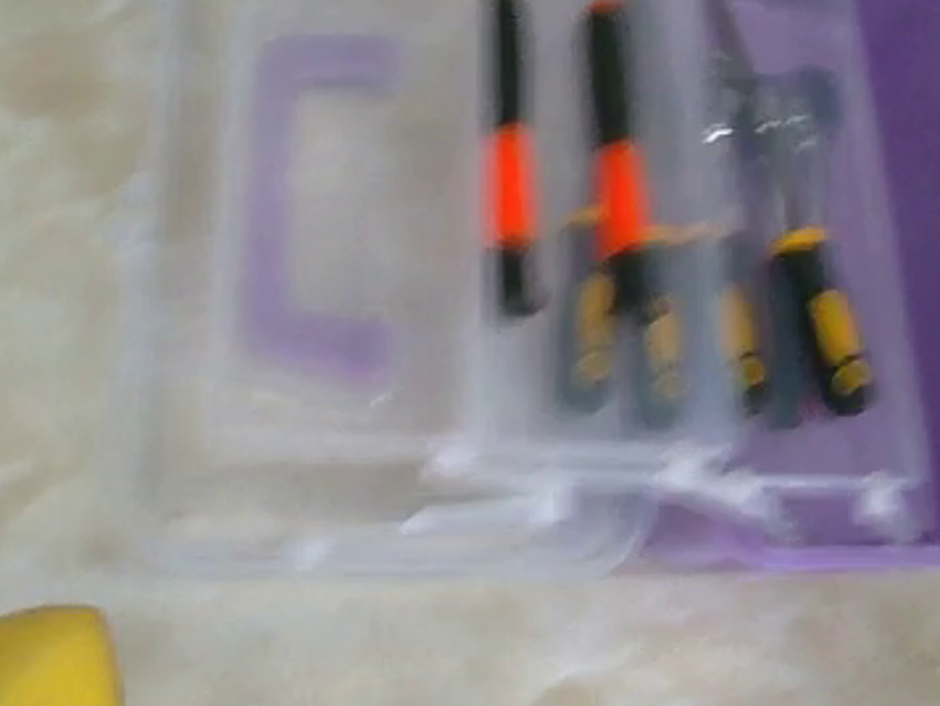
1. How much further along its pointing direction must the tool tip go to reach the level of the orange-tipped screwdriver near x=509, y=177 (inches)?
7.0 inches.
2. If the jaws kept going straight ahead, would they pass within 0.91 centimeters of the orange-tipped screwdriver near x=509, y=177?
No.
